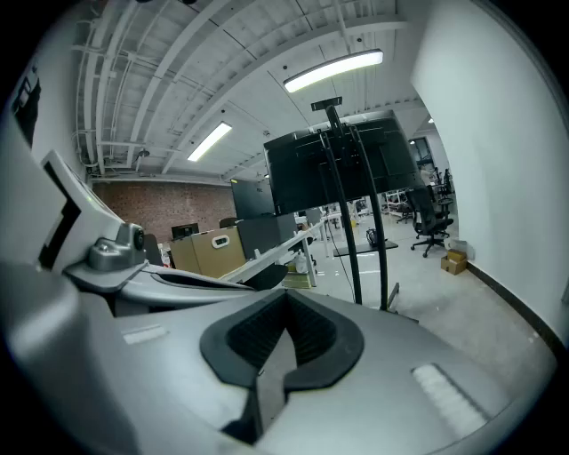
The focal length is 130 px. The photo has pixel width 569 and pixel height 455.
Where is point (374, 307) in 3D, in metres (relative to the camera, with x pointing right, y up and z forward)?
(0.778, -0.744, 0.956)

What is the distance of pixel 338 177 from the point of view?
0.790 metres

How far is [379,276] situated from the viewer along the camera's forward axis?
140.4 centimetres

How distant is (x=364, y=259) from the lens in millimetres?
2021

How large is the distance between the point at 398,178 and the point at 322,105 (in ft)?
2.655

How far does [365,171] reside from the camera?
29.10 inches

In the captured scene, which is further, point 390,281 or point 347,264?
point 347,264

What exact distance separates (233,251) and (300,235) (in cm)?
88.3

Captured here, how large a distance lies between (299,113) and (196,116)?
1.724 meters

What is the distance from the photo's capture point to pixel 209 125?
5.926ft

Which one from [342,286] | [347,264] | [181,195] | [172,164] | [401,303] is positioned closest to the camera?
[401,303]

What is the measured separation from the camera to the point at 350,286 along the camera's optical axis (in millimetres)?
1398

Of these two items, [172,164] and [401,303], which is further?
[172,164]

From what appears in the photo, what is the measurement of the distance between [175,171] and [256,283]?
355.6 centimetres

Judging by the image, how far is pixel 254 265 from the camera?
2.621 ft

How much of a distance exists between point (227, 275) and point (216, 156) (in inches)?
127.57

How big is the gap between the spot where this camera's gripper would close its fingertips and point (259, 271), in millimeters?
831

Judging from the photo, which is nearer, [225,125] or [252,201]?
[252,201]

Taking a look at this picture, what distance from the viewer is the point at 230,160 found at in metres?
3.184

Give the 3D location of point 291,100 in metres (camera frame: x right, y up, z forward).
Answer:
(0.059, 1.998, 1.700)

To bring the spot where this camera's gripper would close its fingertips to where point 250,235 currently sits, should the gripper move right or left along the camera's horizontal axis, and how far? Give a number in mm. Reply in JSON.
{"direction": "left", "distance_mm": 218}

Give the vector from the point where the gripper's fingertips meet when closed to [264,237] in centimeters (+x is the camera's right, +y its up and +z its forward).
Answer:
(-15.1, -3.7, 80.0)

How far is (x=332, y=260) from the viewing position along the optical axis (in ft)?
7.612

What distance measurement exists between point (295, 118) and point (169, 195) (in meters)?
3.304

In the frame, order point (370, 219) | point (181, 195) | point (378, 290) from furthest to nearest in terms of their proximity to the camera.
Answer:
point (370, 219), point (181, 195), point (378, 290)

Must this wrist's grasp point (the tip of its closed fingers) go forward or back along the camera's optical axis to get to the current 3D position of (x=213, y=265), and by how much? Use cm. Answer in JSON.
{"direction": "forward", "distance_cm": 44.4}

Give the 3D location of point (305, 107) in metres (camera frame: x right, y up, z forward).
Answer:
(0.311, 2.055, 1.881)
